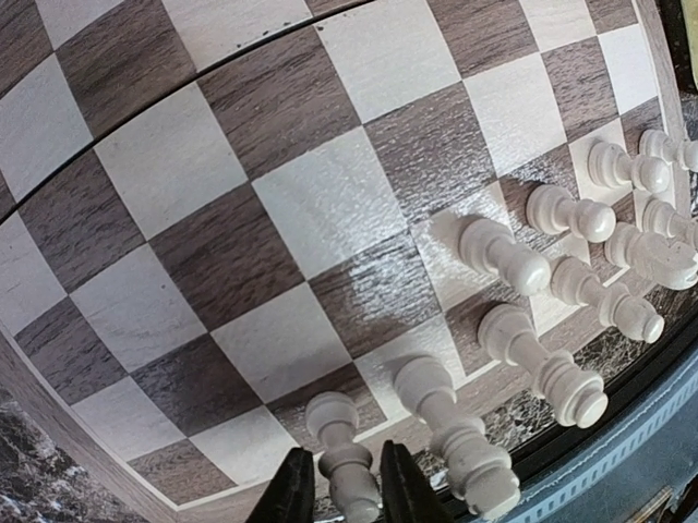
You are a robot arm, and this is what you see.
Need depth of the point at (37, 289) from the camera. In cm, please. Its depth is about 8.3 centimeters.
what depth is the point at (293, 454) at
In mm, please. It's roughly 84 millimeters from the lens.
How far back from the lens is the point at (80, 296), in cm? I'd estimate 8.6 centimeters.
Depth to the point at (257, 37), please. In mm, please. Around 76 millimeters.
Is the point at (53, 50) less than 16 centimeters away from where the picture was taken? yes
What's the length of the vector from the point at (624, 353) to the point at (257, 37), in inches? That's roughly 9.6 inches.
